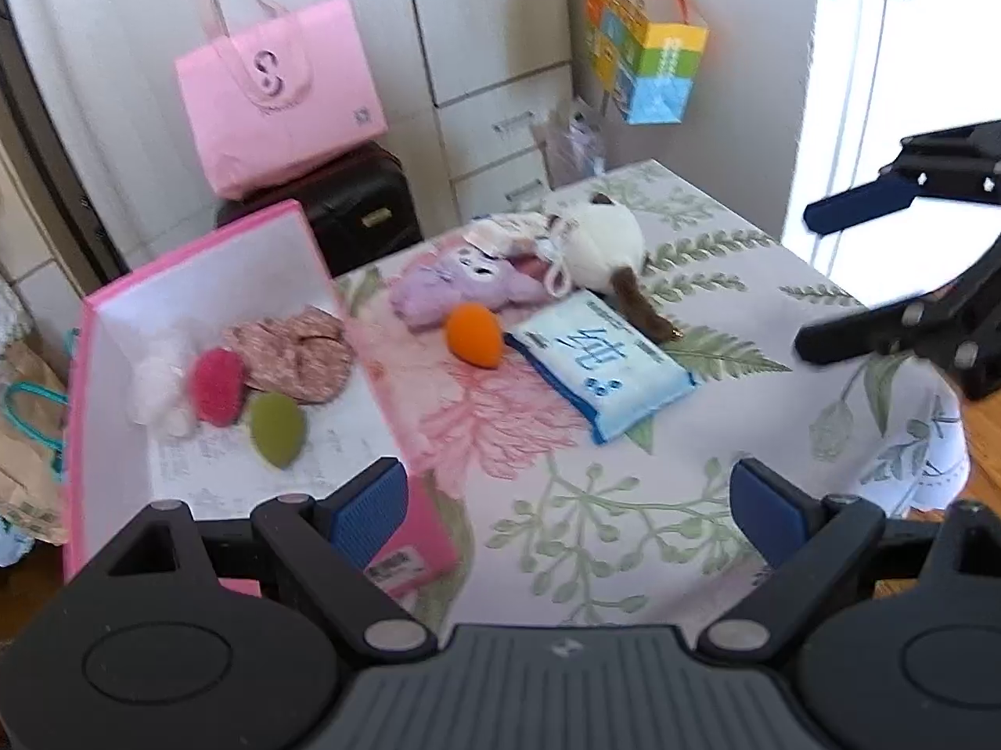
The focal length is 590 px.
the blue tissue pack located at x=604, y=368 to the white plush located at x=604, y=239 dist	4.0 in
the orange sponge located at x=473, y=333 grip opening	1.7 in
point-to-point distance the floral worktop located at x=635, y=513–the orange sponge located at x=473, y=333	6.8 in
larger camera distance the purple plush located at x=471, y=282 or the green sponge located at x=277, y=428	The purple plush
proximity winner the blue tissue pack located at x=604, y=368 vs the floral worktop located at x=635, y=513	The floral worktop
